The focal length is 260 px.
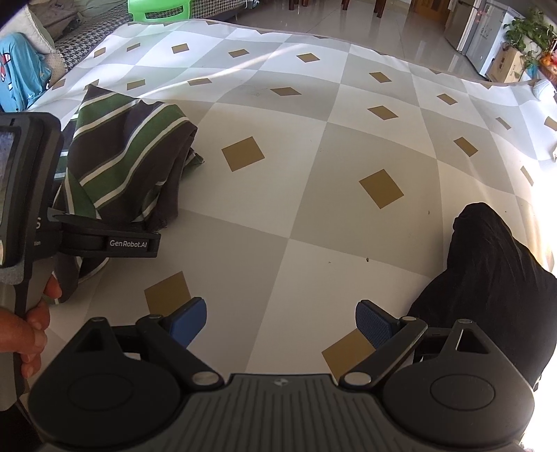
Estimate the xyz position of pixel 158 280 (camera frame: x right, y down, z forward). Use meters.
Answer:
(-0.115, 0.037, 0.224)

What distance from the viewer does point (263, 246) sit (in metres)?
0.244

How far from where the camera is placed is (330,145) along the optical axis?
0.306m

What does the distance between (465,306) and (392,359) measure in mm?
190

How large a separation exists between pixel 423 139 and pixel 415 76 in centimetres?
32.3

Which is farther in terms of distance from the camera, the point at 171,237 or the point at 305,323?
the point at 171,237

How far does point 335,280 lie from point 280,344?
0.076 meters

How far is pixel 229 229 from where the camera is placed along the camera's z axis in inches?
9.86

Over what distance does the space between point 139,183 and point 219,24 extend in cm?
70.0

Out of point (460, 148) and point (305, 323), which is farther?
point (460, 148)

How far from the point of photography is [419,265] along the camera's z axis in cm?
23.7

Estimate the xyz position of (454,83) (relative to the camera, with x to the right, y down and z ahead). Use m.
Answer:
(0.474, -0.429, 0.485)

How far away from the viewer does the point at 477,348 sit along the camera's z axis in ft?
0.216

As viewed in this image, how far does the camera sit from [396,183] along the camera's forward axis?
283 mm

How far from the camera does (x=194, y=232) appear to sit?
0.248m

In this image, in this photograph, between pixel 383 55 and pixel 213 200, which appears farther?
pixel 383 55

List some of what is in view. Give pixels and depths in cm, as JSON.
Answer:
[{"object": "black garment", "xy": [494, 279], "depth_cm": 19.0}]

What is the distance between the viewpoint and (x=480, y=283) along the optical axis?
0.190 meters
